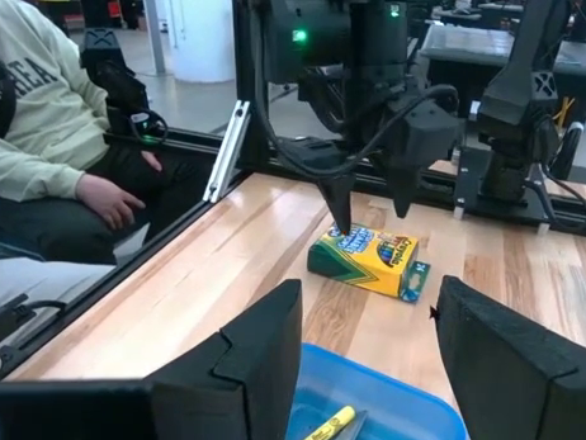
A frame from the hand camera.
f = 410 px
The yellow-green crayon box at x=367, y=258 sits 30 cm from the gripper's fingertips.
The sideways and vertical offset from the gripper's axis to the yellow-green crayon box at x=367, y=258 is 3 cm right and 11 cm down.
